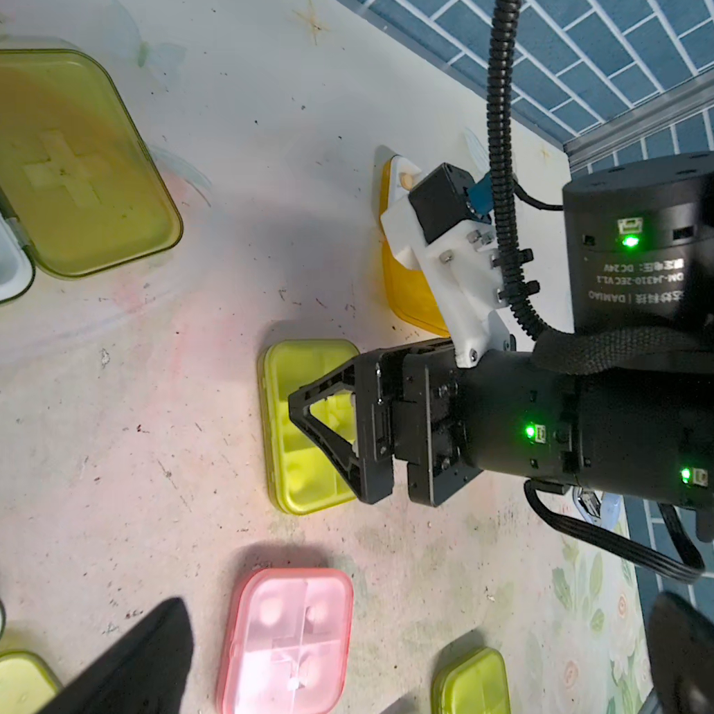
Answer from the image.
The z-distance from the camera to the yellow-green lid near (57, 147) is 22.6 centimeters.
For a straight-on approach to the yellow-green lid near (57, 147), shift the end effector 17.5 centimeters left and 6.4 centimeters up.
